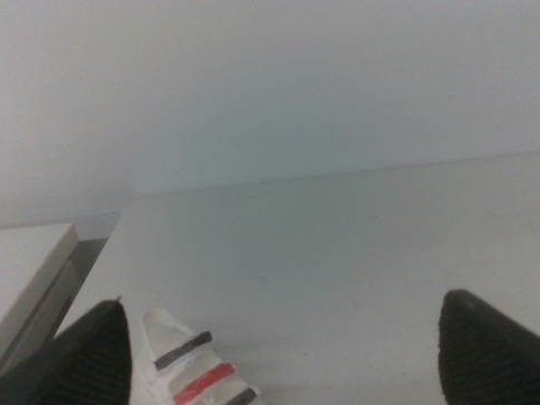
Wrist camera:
(1) Where along the depth axis is the spot located at (194, 371), counting from the camera?
Solution: From the look of it, the spot located at (194, 371) is 29.6 cm from the camera.
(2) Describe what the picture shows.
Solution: A dim, slightly blurry view of a pale table against a plain wall, with dark gripper fingers at both lower corners and a crumpled item near the bottom.
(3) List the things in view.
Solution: A white striped cloth, a pale tabletop, a plain wall, a white boxy object at the left edge and two dark gripper fingers.
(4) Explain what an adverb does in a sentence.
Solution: An adverb modifies a verb, an adjective or another adverb, often telling how, when or where something happens.
(5) Can you tell how far the point at (408, 84) is from the camera?
Solution: From the viewpoint of this photo, the point at (408, 84) is 60.4 cm away.
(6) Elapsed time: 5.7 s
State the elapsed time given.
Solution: 5.7 seconds
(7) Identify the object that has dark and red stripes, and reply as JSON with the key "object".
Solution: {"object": "white cloth"}
